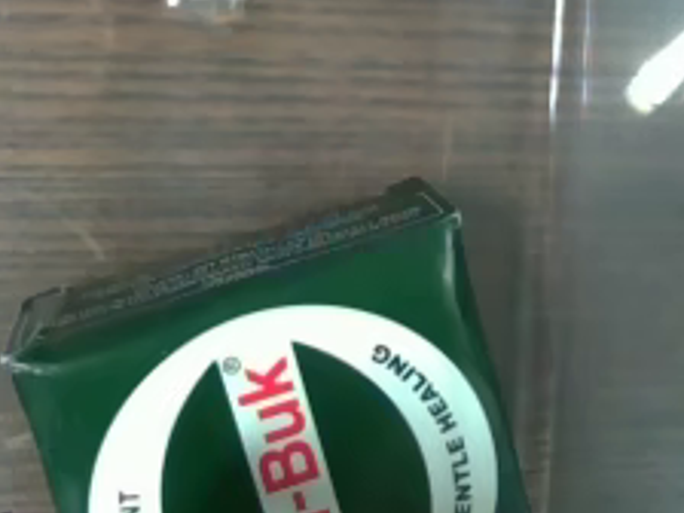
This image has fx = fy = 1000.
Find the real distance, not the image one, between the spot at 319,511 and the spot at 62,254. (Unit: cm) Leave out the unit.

5.9

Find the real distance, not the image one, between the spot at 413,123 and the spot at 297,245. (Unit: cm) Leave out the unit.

3.6

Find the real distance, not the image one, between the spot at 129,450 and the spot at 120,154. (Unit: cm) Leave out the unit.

5.0

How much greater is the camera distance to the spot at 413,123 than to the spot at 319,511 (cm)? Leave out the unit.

3.1

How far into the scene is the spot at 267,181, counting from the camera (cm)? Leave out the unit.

15.7

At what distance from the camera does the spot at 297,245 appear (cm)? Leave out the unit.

13.4

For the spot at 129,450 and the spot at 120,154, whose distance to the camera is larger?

spot at 120,154

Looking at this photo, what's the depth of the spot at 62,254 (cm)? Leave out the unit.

15.5

